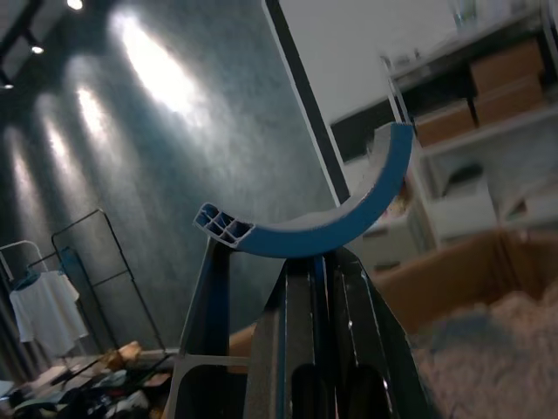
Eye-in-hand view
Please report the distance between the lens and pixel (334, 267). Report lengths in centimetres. 8.7 centimetres
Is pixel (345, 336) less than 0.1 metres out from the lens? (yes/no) yes
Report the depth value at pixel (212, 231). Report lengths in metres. 0.091 metres
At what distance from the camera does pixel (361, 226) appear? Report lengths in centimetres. 9.2 centimetres
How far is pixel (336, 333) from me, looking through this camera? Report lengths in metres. 0.072 metres
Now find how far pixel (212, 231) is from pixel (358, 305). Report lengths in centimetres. 4.1 centimetres
